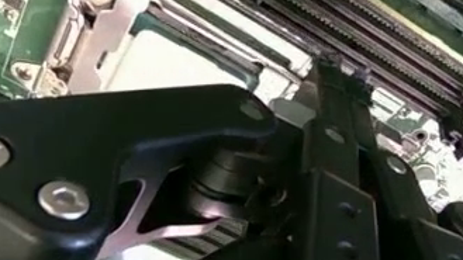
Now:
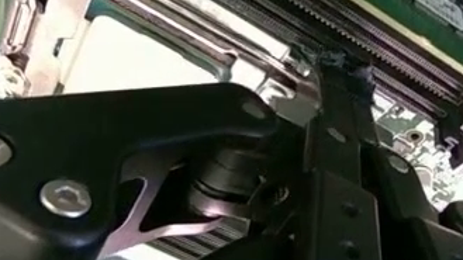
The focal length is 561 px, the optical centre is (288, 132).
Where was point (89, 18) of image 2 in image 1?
[133, 33]
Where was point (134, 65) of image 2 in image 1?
[171, 75]
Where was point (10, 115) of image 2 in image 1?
on the gripper
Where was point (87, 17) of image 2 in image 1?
[131, 32]
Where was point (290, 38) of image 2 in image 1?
[311, 48]
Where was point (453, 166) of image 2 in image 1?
[458, 158]
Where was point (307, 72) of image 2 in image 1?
hidden
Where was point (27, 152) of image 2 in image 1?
on the gripper
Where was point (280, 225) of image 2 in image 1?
on the gripper
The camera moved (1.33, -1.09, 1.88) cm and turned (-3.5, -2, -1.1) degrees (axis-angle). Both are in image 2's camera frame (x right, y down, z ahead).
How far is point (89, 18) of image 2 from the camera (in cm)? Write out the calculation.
Match in image 1: (133, 33)
Lens distortion: small
With the camera's turn undone = (133, 33) rotated by (3.5, 2, 1.1) degrees = (154, -5)
Parallax in x = 154 - 89 = 65 px
Pixels from centre = 154 - 288 = -134 px
Depth = (focal length * move right - pixels from centre * move ahead) / parallax = (561 * 1.33 - (-134) * 1.88) / 65 = (746.13 - (-251.92)) / 65 = 998.05 / 65 = 15.4 cm
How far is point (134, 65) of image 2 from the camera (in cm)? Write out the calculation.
Match in image 1: (171, 75)
Lens distortion: small
With the camera's turn undone = (171, 75) rotated by (3.5, 2, 1.1) degrees = (192, 39)
Parallax in x = 192 - 134 = 58 px
Pixels from centre = 192 - 288 = -96 px
Depth = (focal length * move right - pixels from centre * move ahead) / parallax = (561 * 1.33 - (-96) * 1.88) / 58 = (746.13 - (-180.48)) / 58 = 926.61 / 58 = 16.0 cm
